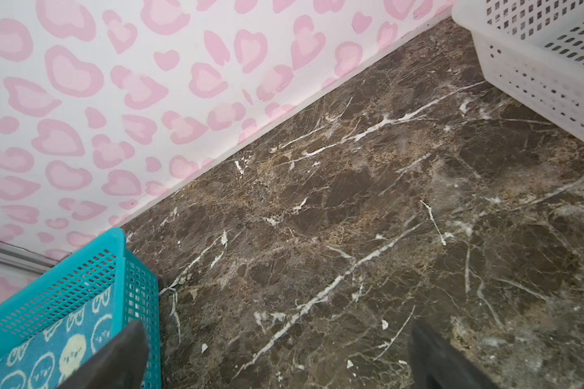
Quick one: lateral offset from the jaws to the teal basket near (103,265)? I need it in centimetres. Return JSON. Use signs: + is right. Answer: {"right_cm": -26.1}
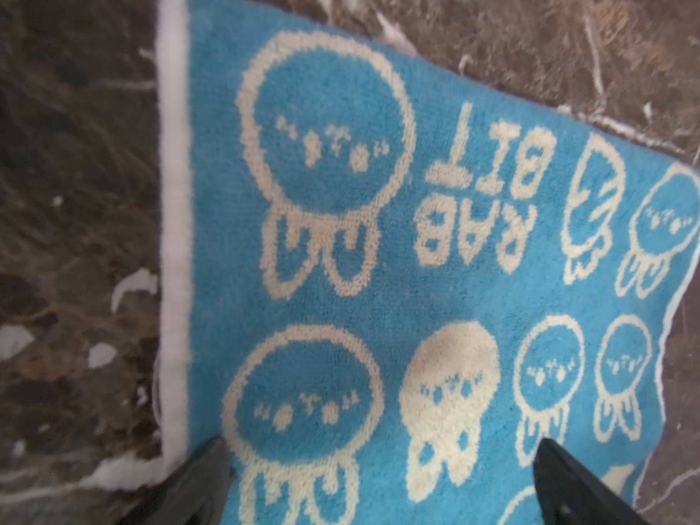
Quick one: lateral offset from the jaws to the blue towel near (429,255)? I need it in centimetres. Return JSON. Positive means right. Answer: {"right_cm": 2.0}
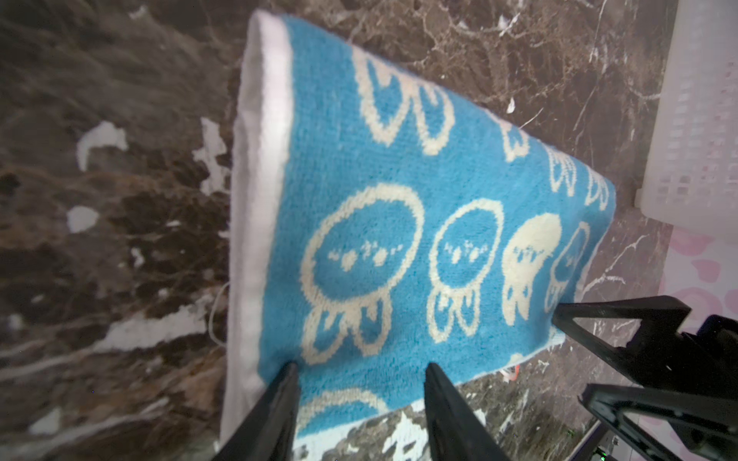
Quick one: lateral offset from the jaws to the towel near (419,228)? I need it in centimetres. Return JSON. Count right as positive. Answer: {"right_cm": 2.6}
